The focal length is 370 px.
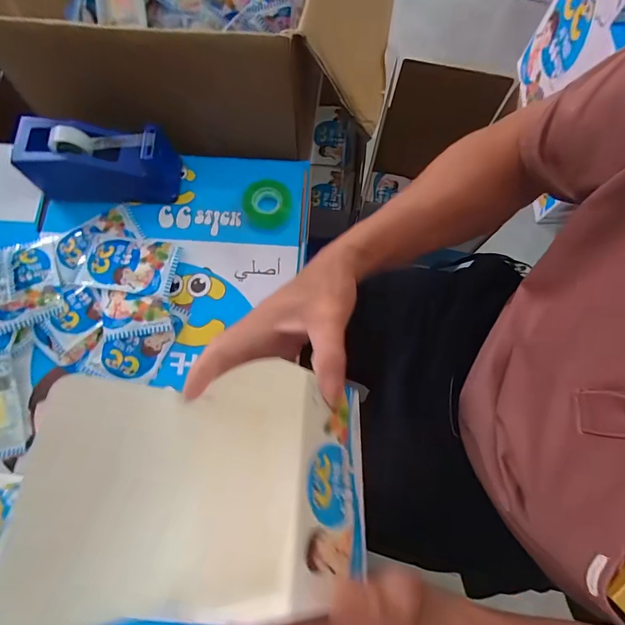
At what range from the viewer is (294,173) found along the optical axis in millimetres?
453

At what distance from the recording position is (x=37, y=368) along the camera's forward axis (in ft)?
1.273

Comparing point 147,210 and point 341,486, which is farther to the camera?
point 147,210

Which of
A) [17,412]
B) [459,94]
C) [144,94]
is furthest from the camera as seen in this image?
[459,94]

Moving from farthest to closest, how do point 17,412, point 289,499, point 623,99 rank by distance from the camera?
point 17,412
point 289,499
point 623,99

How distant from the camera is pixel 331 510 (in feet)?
0.798

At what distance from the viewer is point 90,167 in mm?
393

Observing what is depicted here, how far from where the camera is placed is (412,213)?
334 millimetres

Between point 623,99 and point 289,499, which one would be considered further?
point 289,499

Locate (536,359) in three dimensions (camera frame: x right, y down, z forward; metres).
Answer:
(0.171, 0.036, 0.287)

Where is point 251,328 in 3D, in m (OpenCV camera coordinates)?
(-0.048, 0.012, 0.291)

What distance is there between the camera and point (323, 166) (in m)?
0.730

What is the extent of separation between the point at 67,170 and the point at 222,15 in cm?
32.6

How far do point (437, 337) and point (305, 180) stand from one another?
25.9 centimetres

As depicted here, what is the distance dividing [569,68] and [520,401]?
1.156 metres

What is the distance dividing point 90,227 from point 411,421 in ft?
1.481

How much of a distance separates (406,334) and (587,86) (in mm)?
305

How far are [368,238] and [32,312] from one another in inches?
13.80

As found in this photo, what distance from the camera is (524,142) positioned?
1.092 feet

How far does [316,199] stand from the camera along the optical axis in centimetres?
71.2

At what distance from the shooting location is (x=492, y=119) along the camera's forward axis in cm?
74.6

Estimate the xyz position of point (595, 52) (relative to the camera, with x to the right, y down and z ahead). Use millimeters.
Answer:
(711, -654, 940)
